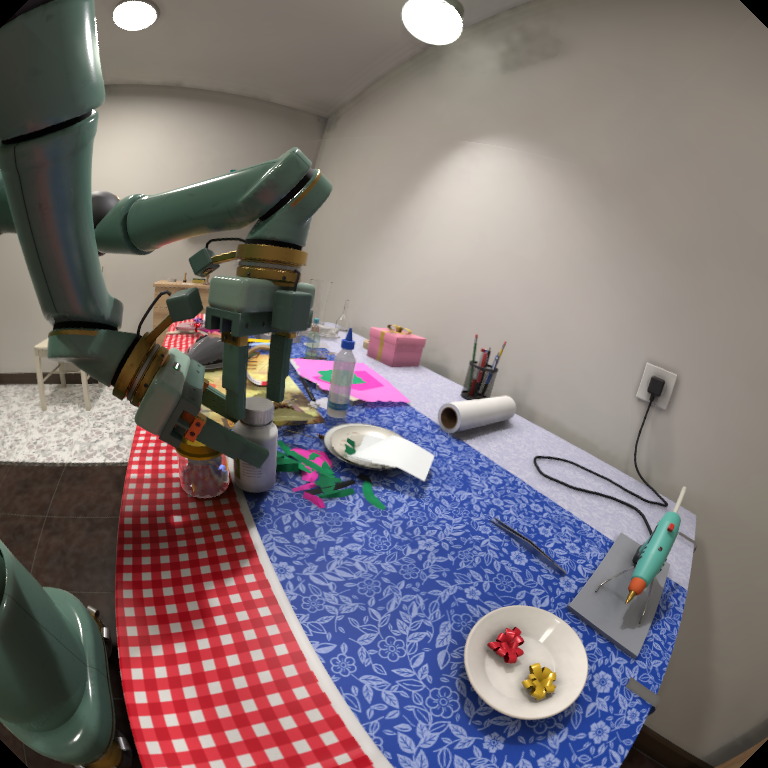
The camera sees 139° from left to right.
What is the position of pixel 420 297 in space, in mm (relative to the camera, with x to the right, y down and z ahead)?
(142, -337, 1193)

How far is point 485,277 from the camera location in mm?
933

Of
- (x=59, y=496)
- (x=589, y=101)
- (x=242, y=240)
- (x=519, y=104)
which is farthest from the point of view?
(x=59, y=496)

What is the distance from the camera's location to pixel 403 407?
0.679m

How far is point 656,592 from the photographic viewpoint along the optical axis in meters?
0.215

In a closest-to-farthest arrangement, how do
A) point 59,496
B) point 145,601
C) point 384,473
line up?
1. point 145,601
2. point 384,473
3. point 59,496

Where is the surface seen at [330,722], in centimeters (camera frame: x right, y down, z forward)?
(-3.4, 21.2, 11.3)

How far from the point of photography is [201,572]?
0.663 ft

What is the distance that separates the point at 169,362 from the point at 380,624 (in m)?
0.295

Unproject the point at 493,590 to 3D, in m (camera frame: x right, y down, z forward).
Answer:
(0.106, 0.200, 0.247)

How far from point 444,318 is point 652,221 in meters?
0.755

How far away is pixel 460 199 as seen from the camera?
3.256ft

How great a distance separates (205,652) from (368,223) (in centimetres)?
171.2

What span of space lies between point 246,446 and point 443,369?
0.900 metres

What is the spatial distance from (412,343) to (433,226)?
1.660 feet

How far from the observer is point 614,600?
0.216m

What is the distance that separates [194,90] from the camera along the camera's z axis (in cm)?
138.3

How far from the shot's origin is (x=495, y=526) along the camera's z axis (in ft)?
1.132

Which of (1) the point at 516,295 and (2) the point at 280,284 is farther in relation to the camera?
(1) the point at 516,295

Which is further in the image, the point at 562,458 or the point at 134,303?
the point at 134,303

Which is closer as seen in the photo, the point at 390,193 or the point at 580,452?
the point at 580,452

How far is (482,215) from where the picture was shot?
920 mm

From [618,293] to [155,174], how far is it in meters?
2.843
